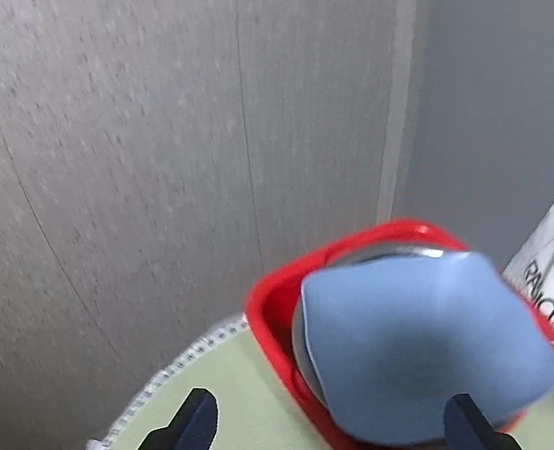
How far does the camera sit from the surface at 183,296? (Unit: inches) 38.9
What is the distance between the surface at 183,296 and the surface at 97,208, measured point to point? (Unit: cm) 38.5
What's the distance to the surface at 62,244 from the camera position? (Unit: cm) 69.2
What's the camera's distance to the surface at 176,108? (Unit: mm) 728
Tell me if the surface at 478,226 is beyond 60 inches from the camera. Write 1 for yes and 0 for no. 0
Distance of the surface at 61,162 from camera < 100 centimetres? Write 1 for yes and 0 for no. 1
